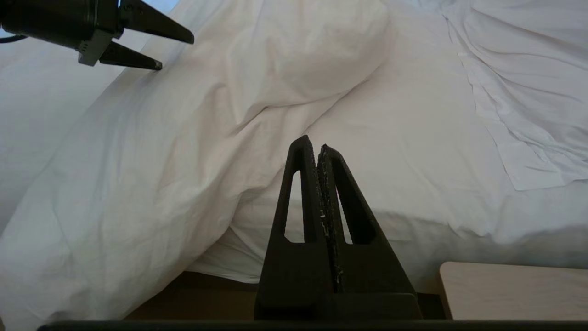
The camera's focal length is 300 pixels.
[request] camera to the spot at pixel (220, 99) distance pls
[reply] Roughly 390 mm
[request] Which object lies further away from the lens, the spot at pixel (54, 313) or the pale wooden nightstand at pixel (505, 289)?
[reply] The pale wooden nightstand at pixel (505, 289)
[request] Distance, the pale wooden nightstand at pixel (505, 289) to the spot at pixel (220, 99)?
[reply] Roughly 452 mm
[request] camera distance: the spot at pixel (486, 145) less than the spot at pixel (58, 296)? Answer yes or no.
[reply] No
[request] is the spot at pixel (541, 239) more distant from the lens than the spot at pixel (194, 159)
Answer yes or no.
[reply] Yes
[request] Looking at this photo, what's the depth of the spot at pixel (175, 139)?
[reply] Roughly 348 mm
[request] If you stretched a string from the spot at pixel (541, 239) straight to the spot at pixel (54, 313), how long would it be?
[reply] Roughly 623 mm
